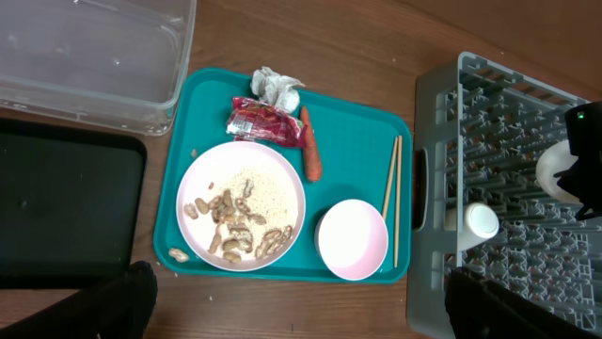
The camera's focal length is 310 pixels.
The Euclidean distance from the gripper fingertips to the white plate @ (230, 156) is 37.7 centimetres.
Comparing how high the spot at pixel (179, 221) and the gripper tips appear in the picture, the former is higher.
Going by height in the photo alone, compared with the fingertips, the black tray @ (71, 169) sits higher.
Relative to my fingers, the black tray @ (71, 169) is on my left.
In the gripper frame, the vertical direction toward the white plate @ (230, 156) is down.
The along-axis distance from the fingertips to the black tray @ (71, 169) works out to 28.1 centimetres.
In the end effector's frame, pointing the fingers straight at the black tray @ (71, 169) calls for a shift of 29.9 centimetres to the left and 10.0 centimetres down.
